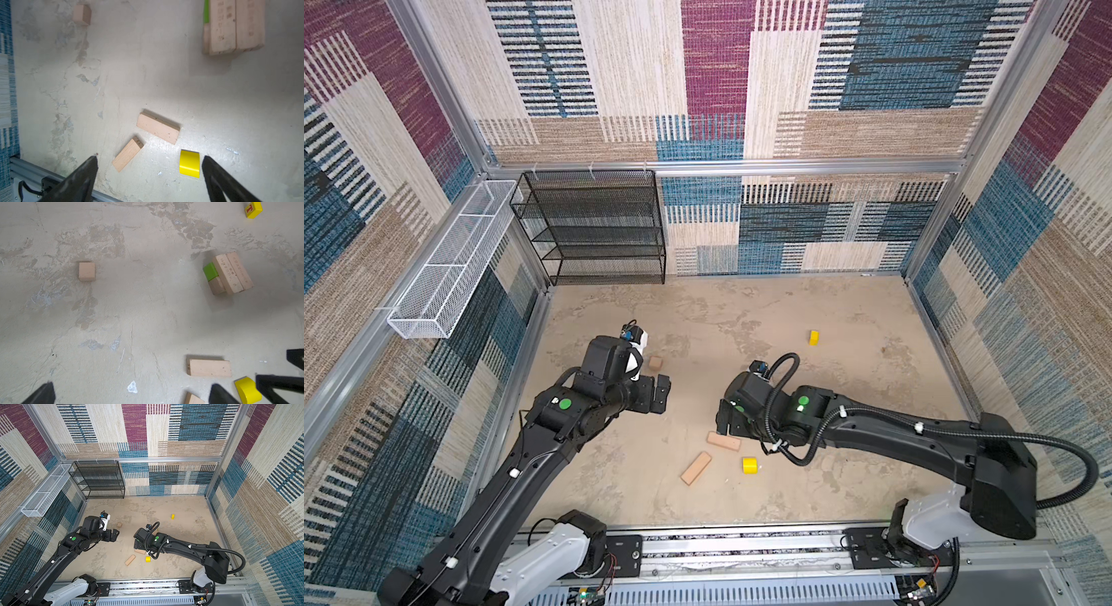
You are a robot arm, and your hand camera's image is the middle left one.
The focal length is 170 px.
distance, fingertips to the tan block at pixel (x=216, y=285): 29.9 cm
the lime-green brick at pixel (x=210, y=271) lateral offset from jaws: right 16.7 cm
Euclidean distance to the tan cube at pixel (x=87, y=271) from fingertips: 24.3 cm
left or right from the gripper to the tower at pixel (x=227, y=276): right
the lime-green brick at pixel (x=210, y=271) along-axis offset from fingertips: 25.2 cm
